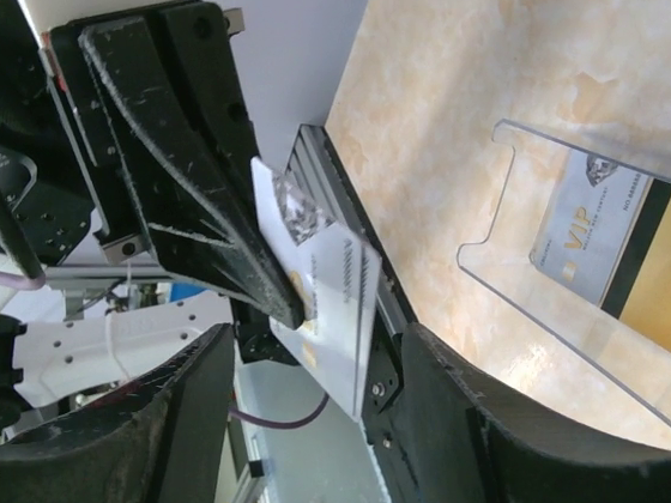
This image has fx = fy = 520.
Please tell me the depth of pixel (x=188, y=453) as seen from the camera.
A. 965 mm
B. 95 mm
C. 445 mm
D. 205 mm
B
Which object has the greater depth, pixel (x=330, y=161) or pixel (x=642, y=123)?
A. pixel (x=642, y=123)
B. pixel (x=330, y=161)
B
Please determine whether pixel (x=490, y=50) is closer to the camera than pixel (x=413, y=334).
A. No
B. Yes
A
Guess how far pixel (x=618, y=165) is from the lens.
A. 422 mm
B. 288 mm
B
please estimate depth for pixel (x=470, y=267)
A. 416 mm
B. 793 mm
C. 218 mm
A
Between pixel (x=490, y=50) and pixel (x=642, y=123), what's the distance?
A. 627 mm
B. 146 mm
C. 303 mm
B
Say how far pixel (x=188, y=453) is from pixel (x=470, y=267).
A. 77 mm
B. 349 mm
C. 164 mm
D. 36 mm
B
